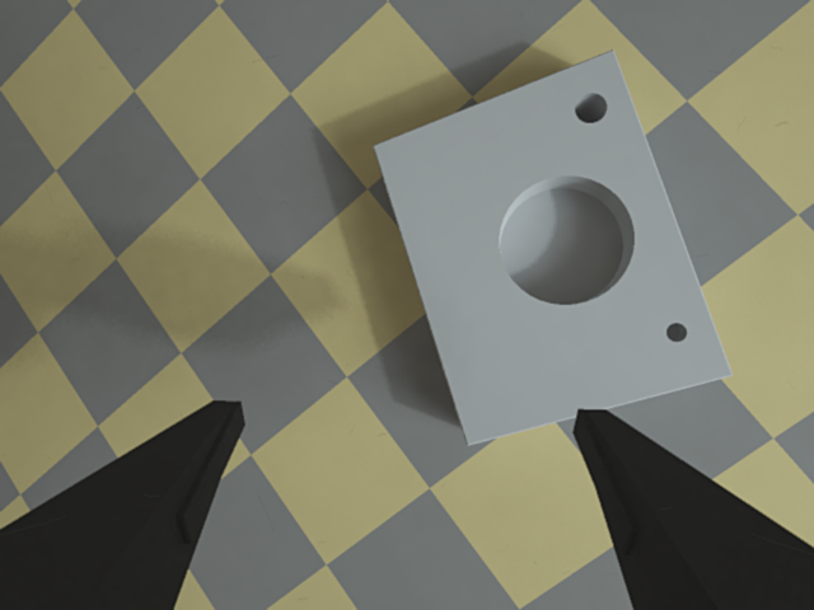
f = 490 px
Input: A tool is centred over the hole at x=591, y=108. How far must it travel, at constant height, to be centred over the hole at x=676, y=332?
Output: Approx. 71 millimetres
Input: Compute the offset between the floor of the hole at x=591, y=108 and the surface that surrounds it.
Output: Approx. 17 millimetres
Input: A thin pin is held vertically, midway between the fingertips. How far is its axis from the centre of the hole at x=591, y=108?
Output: Approx. 98 millimetres
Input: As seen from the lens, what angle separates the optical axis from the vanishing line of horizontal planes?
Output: Approx. 78 degrees
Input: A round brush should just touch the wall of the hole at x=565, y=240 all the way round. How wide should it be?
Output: Approx. 39 millimetres
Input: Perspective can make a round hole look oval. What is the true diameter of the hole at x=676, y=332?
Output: Approx. 6 millimetres
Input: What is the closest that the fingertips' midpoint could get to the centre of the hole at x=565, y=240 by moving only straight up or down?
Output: Approx. 61 millimetres
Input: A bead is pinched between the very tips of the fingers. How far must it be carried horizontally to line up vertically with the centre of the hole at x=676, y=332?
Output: Approx. 73 millimetres
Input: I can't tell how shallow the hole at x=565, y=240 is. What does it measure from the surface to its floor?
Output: Approx. 15 millimetres
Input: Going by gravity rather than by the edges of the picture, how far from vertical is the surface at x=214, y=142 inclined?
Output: Approx. 90 degrees
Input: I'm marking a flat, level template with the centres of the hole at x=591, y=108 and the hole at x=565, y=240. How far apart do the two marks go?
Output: Approx. 40 millimetres
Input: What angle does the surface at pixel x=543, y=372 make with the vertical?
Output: Approx. 90 degrees
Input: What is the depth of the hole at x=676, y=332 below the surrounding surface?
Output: Approx. 6 millimetres
